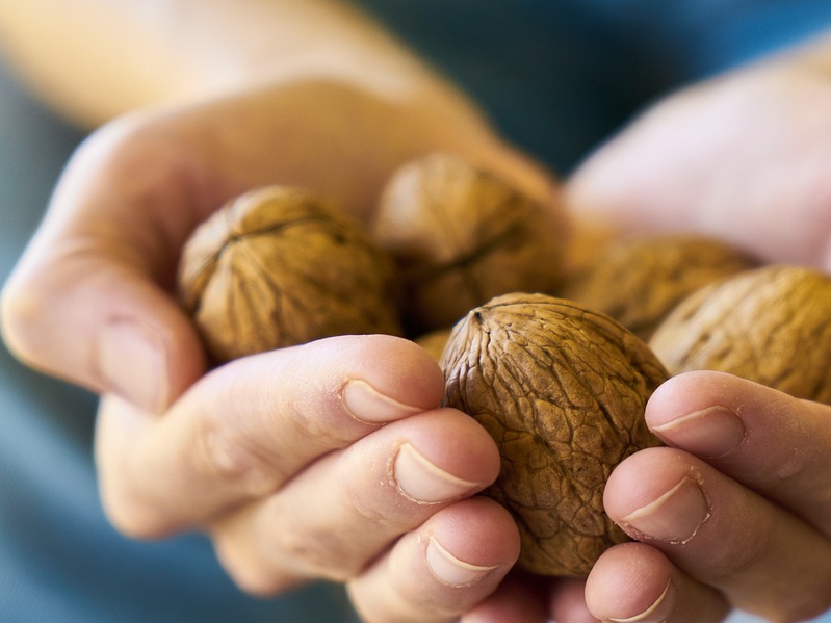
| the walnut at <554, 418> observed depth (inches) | 10.0 |
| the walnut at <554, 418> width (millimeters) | 31 |
